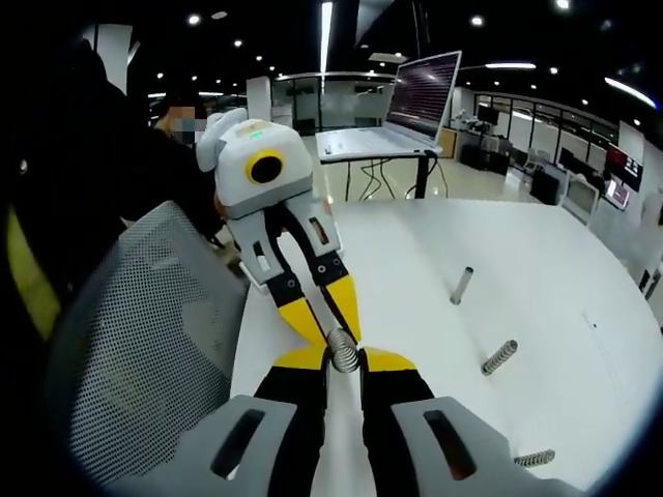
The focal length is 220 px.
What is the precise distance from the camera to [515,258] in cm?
33.5

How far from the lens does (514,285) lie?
281 mm

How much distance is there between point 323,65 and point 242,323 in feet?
22.116

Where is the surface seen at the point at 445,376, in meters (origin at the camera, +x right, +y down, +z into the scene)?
(0.112, 0.132, 0.186)

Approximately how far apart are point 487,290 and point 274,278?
30.3cm

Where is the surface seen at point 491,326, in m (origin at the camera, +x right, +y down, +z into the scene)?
(0.199, 0.098, 0.228)

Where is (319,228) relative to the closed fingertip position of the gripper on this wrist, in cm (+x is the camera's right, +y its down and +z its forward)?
(-2.0, -8.1, 4.3)

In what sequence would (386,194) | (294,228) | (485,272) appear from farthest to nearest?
(386,194) → (485,272) → (294,228)

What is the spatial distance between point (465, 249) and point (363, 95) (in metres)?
6.330

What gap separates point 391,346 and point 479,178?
14.492 ft

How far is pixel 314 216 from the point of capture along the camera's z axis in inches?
6.65

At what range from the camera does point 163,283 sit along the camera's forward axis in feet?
0.560

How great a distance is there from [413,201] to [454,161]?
494.9 cm

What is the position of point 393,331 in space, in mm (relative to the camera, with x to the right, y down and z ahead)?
(61, 92, 239)

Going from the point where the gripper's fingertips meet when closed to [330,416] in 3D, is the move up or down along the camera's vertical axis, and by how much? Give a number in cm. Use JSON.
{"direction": "down", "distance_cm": 9.1}

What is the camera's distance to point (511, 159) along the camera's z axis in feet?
13.281

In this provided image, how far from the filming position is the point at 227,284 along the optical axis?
27.0 cm

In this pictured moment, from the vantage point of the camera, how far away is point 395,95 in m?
0.560

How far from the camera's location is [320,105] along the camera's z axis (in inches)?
204.89

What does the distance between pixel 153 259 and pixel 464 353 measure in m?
0.356

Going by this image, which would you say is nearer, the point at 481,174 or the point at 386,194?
the point at 386,194

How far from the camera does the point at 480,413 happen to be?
0.469 feet

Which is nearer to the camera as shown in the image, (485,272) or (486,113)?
(485,272)

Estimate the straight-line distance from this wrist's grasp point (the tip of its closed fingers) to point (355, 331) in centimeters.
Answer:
2.7

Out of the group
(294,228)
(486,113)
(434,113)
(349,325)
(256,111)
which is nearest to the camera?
(349,325)

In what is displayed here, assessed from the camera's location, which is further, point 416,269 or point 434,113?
point 434,113

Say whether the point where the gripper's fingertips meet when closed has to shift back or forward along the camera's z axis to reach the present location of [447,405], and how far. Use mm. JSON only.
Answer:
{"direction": "back", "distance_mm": 75}
